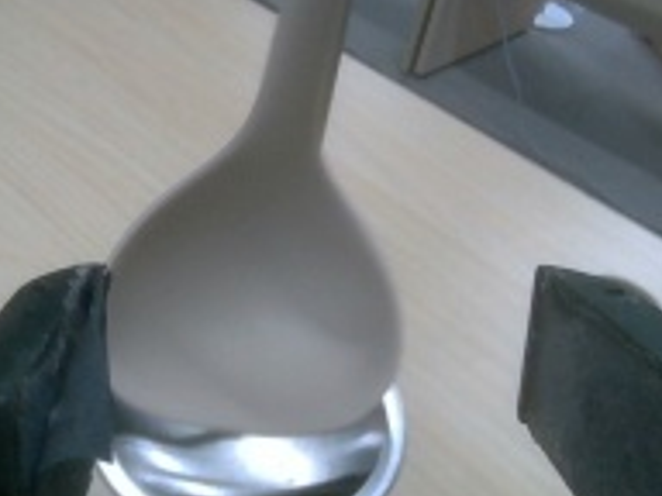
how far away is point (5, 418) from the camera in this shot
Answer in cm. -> The range from the camera to point (5, 418) is 6.3 cm.
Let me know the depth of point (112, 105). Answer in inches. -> The distance between the lens and point (112, 105) is 20.0 in.
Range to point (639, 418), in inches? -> From the viewpoint of this photo, point (639, 418) is 3.1 in away.
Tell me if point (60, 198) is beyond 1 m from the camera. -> no
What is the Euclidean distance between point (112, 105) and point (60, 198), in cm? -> The segment joining point (112, 105) and point (60, 198) has a length of 10.7 cm.
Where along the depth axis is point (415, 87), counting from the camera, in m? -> Along the camera's viewing axis, point (415, 87) is 2.250 m out.
